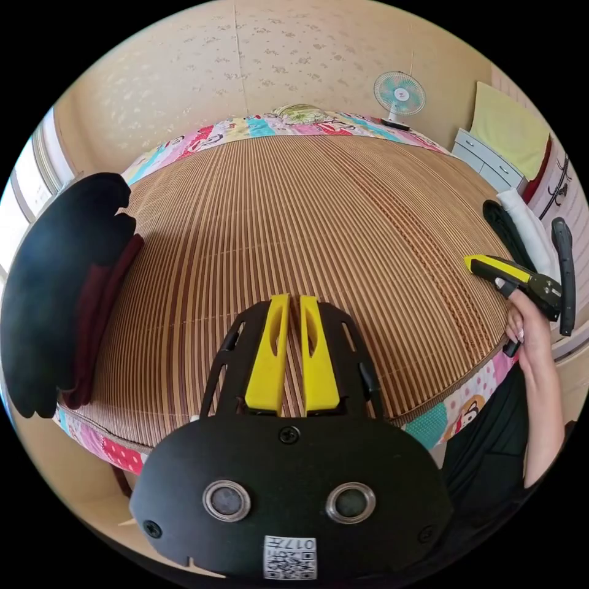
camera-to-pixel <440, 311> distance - 0.174 meters
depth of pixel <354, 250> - 0.217 meters
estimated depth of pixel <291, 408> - 0.130 meters
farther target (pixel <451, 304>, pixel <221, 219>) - pixel <221, 219>
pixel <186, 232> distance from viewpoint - 0.254 meters
